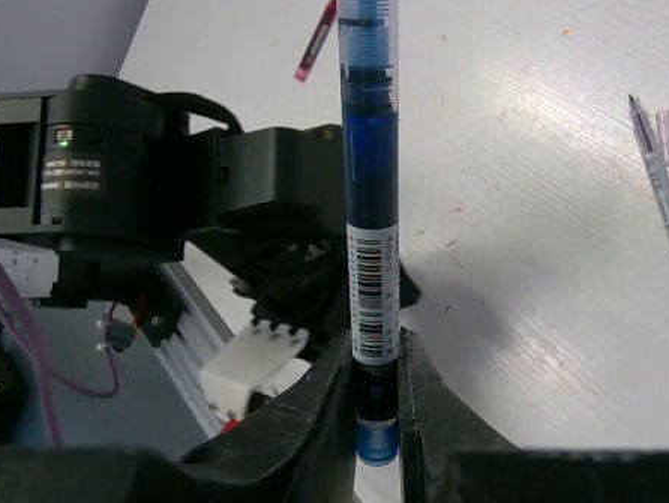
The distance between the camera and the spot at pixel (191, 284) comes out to 695 mm.
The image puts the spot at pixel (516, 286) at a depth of 419 mm.
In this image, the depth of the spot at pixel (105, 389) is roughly 796 mm.
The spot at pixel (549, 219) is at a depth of 407 mm.
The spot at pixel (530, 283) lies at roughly 411 mm from the camera.
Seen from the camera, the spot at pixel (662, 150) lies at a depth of 358 mm.
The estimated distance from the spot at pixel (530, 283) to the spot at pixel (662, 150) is 123 mm.
